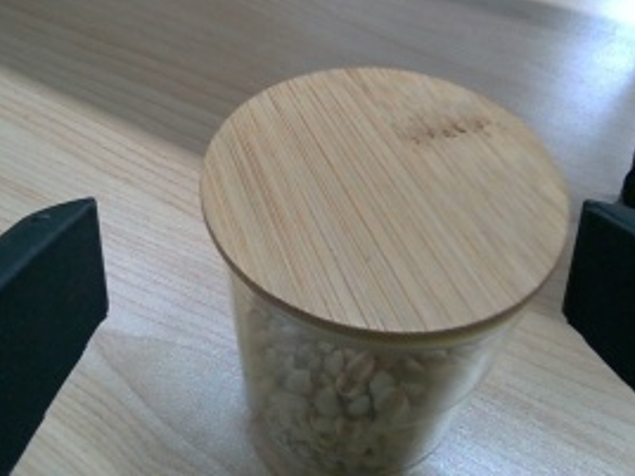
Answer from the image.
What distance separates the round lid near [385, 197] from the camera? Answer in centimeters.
9.4 centimeters
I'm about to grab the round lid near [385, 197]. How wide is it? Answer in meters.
0.065 meters
